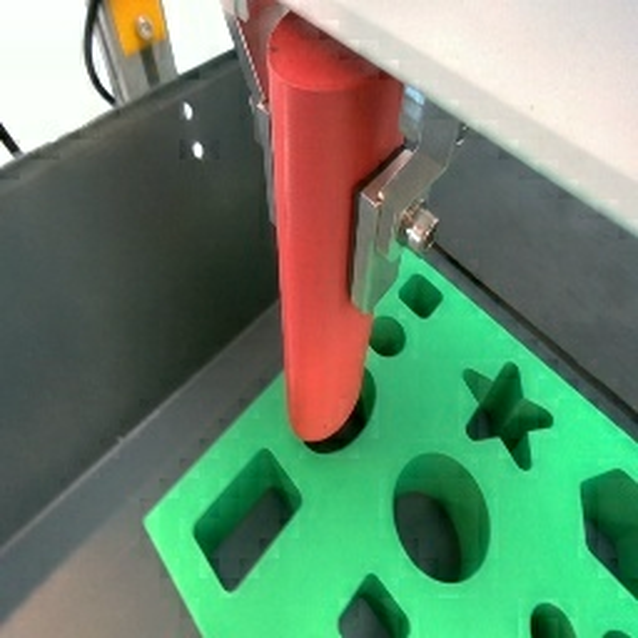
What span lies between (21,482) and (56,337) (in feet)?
0.244

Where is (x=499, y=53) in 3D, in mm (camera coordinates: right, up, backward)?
(30, 32, -62)

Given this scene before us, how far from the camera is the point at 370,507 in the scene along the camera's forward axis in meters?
0.212

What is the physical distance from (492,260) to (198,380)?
10.37 inches

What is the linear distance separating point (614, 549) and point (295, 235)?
0.268 meters

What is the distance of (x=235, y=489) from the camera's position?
0.741 feet

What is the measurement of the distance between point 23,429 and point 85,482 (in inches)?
1.98

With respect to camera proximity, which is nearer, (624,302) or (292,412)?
(292,412)

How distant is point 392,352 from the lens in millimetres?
288

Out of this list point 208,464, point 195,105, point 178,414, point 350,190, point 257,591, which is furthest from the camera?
point 178,414

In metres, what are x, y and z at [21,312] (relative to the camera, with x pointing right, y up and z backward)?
(-0.161, 0.003, -0.214)

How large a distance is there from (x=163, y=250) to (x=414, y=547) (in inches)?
8.62

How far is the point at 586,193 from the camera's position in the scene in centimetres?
6.1

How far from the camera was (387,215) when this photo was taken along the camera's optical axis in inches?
4.38

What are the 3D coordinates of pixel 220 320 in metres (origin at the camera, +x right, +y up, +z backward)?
(-0.072, -0.001, -0.307)

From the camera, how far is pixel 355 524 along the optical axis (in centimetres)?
20.7

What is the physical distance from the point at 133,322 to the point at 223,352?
76 millimetres

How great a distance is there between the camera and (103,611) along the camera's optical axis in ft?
0.751

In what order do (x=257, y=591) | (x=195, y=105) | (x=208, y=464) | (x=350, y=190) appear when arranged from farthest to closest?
1. (x=195, y=105)
2. (x=208, y=464)
3. (x=257, y=591)
4. (x=350, y=190)

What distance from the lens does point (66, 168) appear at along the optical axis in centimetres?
20.8

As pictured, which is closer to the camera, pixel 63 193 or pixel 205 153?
pixel 63 193

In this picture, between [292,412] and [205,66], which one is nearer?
[292,412]

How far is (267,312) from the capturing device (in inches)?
13.19
